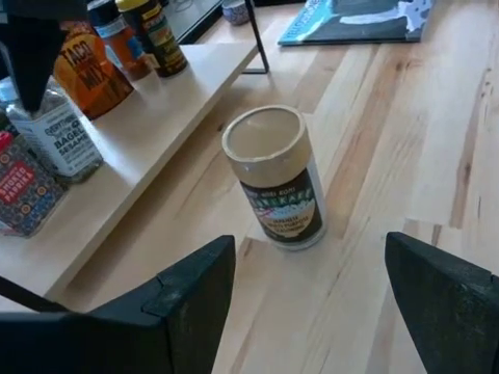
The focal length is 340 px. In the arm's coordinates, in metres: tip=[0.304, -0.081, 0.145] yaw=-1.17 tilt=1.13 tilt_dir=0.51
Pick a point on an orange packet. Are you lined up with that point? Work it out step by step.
Orange packet: at (92, 72)
Where the gripper would land if lowered straight down: below the picture
Offset right in the picture ≈ -0.265 m
Offset up in the picture ≈ 0.343 m
Picture right, in the arm's axes = (cos(yaw), sin(yaw)) = (cos(-1.17), sin(-1.17)) = (0.390, -0.921)
Picture up, in the arm's axes = (-sin(yaw), cos(yaw)) = (0.921, 0.390)
Move = offset right * picture right + offset up * picture up = -0.265 * (0.390, -0.921) + 0.343 * (0.921, 0.390) = (0.213, 0.378) m
New position = tip + move = (0.304, -0.081) + (0.213, 0.378) = (0.517, 0.297) m
Distance to move = sqrt(0.213^2 + 0.378^2) = 0.434 m
Lined up (within 0.02 m)? 0.434 >= 0.02, so no
